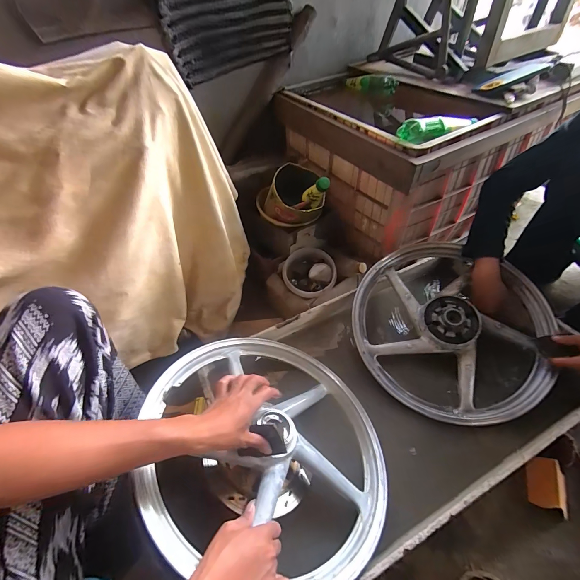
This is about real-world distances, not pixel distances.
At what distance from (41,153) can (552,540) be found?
104.6 centimetres

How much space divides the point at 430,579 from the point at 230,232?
79.7 cm

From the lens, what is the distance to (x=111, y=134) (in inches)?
19.55

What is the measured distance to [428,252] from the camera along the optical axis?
2.652ft

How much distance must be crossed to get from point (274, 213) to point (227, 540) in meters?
0.714

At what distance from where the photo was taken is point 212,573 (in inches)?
13.17

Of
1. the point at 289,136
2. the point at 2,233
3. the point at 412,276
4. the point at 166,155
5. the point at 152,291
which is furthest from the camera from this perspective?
the point at 289,136

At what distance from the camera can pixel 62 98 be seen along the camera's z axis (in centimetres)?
46.8

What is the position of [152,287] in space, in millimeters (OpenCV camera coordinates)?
(-294, -6, 638)

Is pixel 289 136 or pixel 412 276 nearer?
pixel 412 276

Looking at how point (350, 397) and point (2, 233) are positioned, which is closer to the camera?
point (2, 233)

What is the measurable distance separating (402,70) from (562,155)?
60.0 cm

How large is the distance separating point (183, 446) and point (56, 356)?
20.4cm

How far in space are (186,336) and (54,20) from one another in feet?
2.322

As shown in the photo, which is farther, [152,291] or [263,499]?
[152,291]

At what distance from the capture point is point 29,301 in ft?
1.292

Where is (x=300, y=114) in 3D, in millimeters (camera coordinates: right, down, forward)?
(31, -543, 928)

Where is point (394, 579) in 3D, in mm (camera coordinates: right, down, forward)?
(175, 486, 502)

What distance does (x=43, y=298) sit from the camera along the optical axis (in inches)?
15.91

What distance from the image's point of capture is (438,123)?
2.293 feet

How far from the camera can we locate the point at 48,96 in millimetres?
451

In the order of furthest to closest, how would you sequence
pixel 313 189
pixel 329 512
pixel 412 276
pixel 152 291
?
1. pixel 412 276
2. pixel 313 189
3. pixel 152 291
4. pixel 329 512

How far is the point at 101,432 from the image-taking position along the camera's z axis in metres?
0.361
